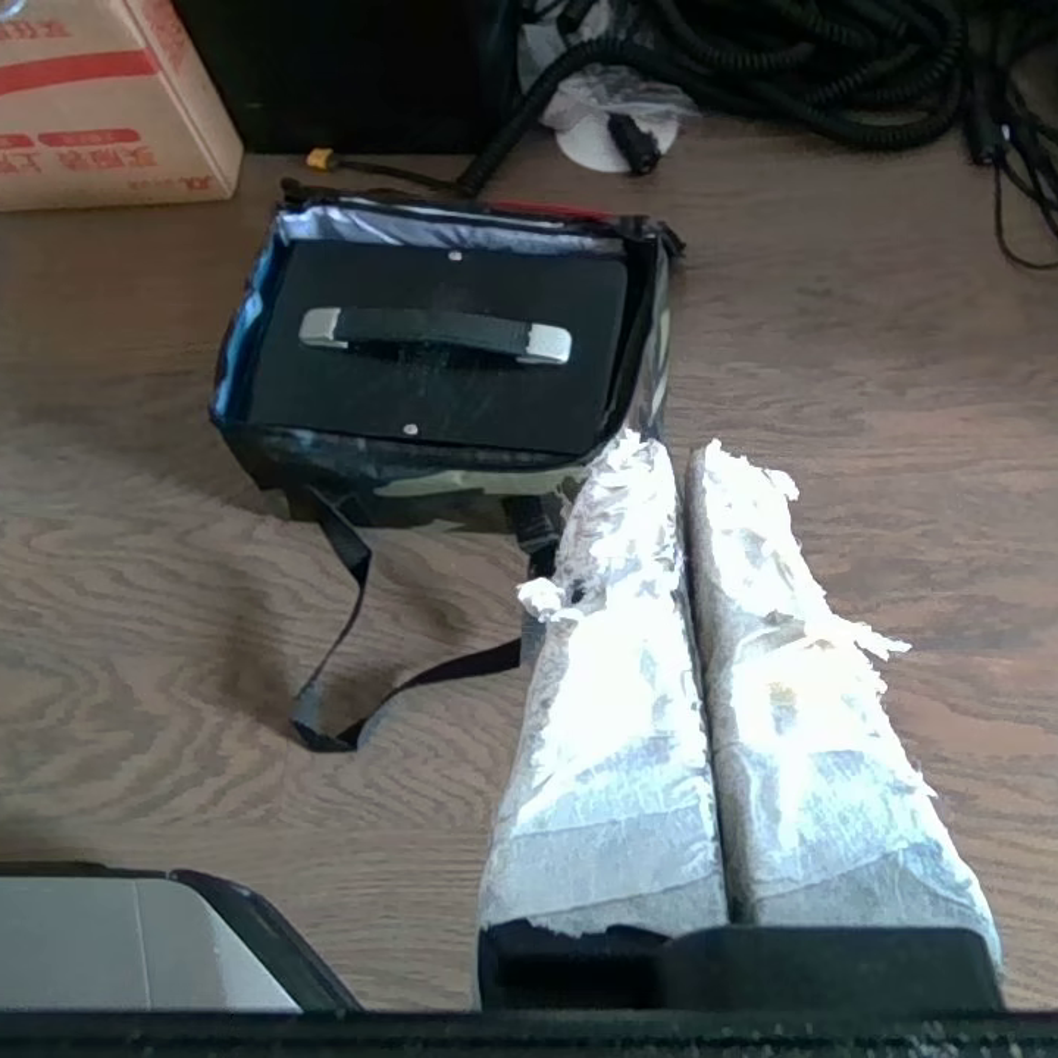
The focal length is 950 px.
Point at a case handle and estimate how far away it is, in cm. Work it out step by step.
Location: (537, 343)
Edge pixels: (301, 323), (570, 343)
Span in the image = √((570 − 301)² + (343 − 323)²) = 270 px
Real span ≈ 20.0 cm
Depth = focal length × real span / span in the image = 950 × 20.0 / 270 = 70.4 cm
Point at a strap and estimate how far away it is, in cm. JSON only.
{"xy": [529, 516], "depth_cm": 65.5}
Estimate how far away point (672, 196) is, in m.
0.91
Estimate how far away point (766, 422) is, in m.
0.81
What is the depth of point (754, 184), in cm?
91.1
